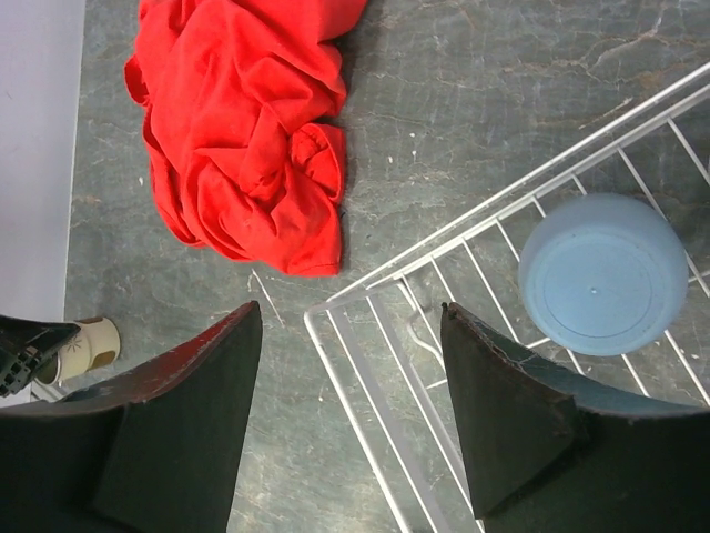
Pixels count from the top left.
How long is a straight line from the fingertips to the red cloth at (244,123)? Use a full sentence.
Answer:
The straight-line distance between the gripper tips and the red cloth is 296 millimeters.
How far away does the light-blue cup sit from the point where this was shot? Use a full sentence.
Answer:
The light-blue cup appears at a camera distance of 160 millimeters.
So is the light-blue cup left of the fingers, or right of them? Use a full sentence.
Answer:
With respect to the fingers, the light-blue cup is located on the right.
